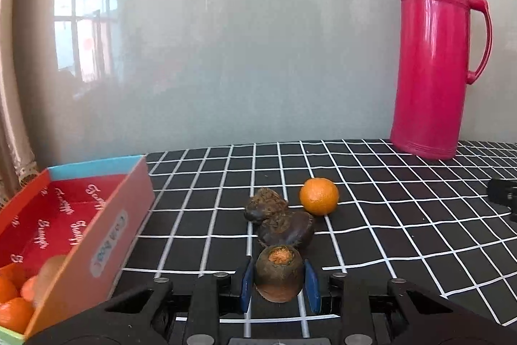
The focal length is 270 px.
Operator: If a depth map placed the larger dark fruit near 279,279 at the distance where the tall pink thermos jug really is, would the mapped distance for the larger dark fruit near 279,279 be too low or too high?
Robot: Too high
Operator: With the camera turned upside down around its lens axis, which side of the small orange near 319,192 would the tall pink thermos jug be on, left or right?
Robot: Left
Operator: Horizontally speaking, is the tall pink thermos jug between the larger dark fruit near 279,279 and the left edge of the image?
Robot: No
Operator: Turn the image a quarter turn anticlockwise: which of the small orange near 319,192 or the tall pink thermos jug is then nearer the right-hand edge?
Robot: The small orange
